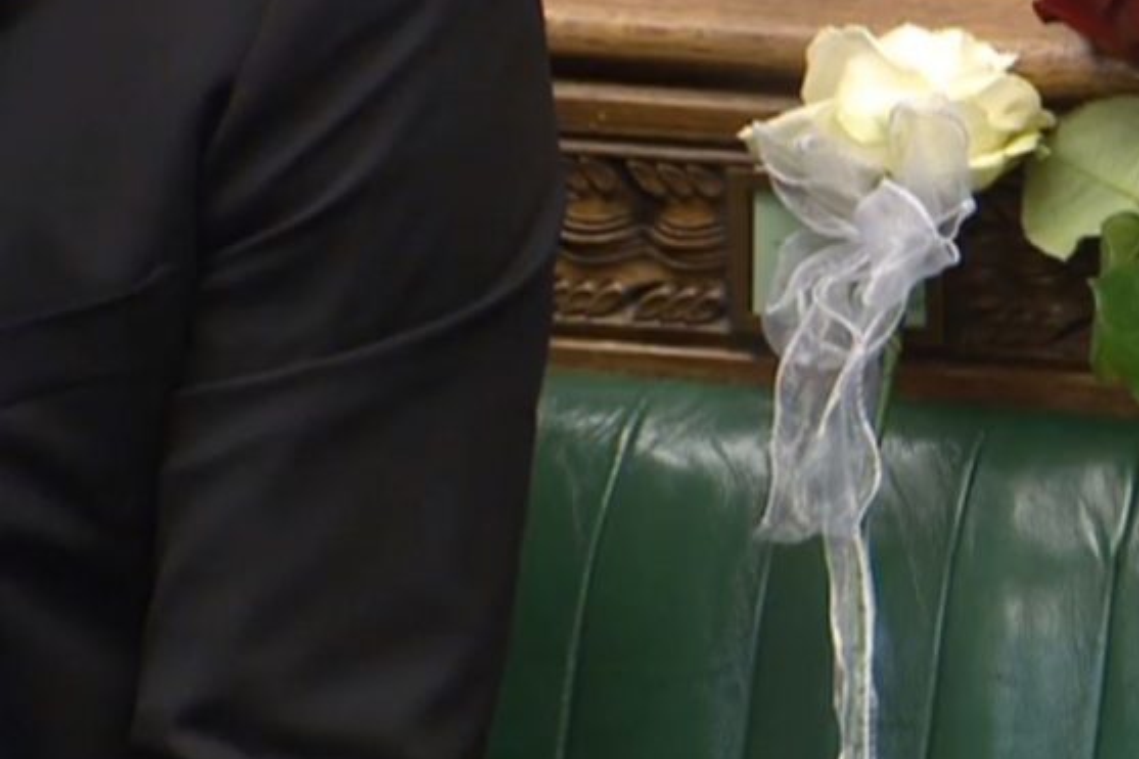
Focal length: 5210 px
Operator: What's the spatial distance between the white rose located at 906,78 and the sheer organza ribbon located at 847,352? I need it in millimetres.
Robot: 83 millimetres.
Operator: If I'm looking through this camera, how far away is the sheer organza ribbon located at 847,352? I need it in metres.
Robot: 1.464 metres.
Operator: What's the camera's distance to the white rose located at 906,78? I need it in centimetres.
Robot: 143.5 centimetres.
